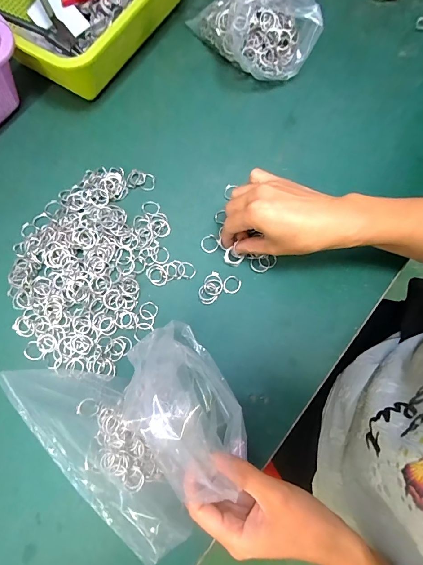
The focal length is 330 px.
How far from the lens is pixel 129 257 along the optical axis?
0.380 metres

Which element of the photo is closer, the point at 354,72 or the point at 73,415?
the point at 73,415

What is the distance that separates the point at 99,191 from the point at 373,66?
0.403m

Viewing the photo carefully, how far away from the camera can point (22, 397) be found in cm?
26.3

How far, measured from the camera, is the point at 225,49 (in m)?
0.482

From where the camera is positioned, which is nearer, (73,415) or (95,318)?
(73,415)

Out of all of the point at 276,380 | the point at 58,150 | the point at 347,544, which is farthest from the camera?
the point at 58,150

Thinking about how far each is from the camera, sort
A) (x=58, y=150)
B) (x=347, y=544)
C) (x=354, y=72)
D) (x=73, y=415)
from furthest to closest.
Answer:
(x=354, y=72) > (x=58, y=150) > (x=73, y=415) > (x=347, y=544)

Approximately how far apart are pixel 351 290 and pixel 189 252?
0.186 meters

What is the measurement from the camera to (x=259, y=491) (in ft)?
0.723

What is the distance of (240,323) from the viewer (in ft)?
1.174

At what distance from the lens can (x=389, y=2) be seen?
0.542m

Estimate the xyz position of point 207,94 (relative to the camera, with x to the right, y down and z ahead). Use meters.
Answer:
(-0.009, -0.246, 0.489)

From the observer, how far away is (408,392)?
298 mm

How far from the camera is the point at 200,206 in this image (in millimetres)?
417

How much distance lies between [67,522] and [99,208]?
1.108 feet

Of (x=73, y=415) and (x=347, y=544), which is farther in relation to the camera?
(x=73, y=415)

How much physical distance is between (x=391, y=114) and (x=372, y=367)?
0.320 meters

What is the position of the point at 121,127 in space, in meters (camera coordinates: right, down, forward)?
(-0.120, -0.195, 0.455)

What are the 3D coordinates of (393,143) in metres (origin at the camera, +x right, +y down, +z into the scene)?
(0.223, -0.165, 0.457)

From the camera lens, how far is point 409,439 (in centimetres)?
21.9

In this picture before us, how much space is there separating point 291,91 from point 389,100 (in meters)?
0.125

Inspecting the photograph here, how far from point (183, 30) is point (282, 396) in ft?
1.681
